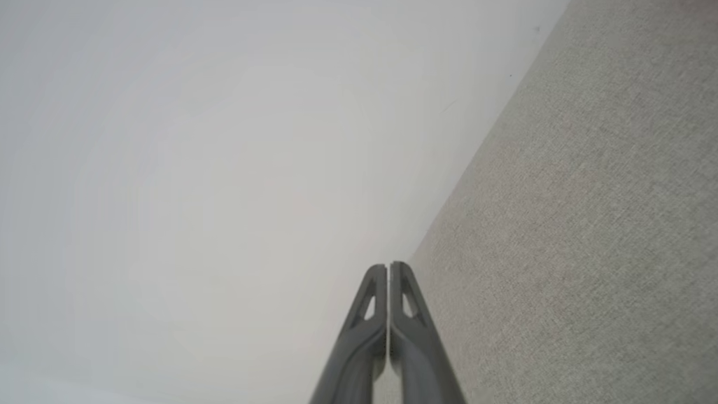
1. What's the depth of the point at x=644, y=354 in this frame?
around 5.6 in
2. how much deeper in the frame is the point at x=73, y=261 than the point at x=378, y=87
around 5.4 in
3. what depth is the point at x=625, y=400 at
around 5.6 in
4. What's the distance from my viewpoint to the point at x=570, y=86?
around 10.6 in
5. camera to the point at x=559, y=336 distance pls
around 7.3 in
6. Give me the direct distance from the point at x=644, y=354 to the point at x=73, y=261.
around 34.9 in
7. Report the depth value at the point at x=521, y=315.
around 8.5 in
